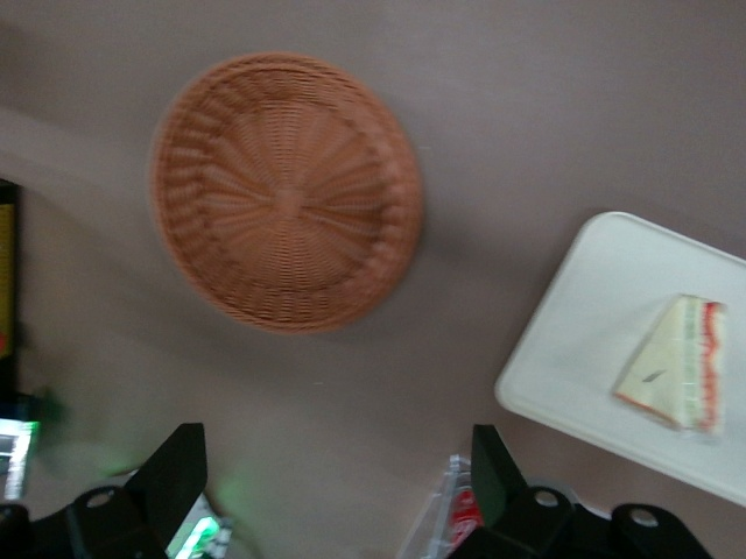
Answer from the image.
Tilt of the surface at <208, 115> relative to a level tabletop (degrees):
52°
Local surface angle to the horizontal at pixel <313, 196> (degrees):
2°
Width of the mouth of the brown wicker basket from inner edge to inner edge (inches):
10.8 inches
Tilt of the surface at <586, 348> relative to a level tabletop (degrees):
1°
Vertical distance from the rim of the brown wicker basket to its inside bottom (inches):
1.7 inches
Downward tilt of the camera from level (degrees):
70°
